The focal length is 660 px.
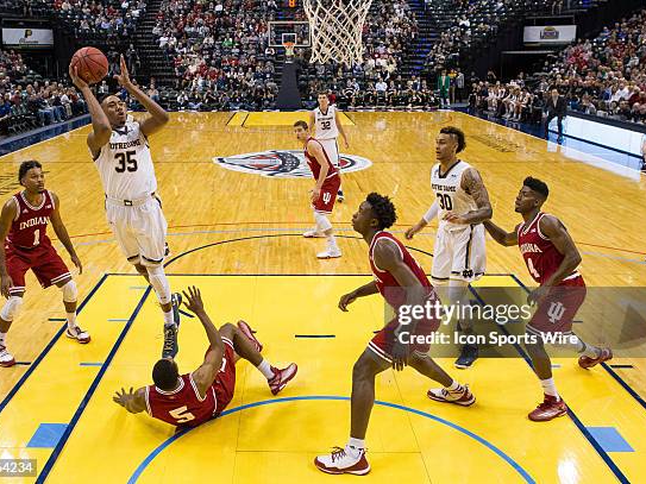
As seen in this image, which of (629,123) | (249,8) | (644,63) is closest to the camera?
(629,123)

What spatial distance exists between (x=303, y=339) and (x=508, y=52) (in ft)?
88.0

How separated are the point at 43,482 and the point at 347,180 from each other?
31.4 ft

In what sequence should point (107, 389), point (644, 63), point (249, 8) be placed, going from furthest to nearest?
point (249, 8) → point (644, 63) → point (107, 389)

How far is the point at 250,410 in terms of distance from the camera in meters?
4.68

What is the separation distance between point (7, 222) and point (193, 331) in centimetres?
182

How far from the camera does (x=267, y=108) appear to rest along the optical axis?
84.3 feet

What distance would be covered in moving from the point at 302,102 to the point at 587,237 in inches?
725

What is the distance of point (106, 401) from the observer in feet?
15.7

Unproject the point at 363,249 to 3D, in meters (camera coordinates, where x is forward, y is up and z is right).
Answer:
(8.57, -0.09, 0.52)

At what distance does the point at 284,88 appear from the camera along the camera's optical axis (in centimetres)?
2516

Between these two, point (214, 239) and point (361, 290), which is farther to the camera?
point (214, 239)

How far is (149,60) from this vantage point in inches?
1126

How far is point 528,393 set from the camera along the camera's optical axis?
497cm

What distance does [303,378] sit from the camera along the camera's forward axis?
5159mm

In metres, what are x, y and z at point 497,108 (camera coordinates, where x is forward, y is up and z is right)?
(24.01, 4.81, 6.31)

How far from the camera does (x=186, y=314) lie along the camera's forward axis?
6437 millimetres

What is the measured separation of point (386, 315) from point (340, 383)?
1.34 m

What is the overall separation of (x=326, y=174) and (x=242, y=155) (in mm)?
8083

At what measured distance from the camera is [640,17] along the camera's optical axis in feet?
84.1

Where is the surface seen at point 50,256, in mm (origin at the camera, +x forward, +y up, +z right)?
(5587, -120, -2298)

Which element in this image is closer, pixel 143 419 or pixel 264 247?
pixel 143 419

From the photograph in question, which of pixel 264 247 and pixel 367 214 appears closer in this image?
pixel 367 214
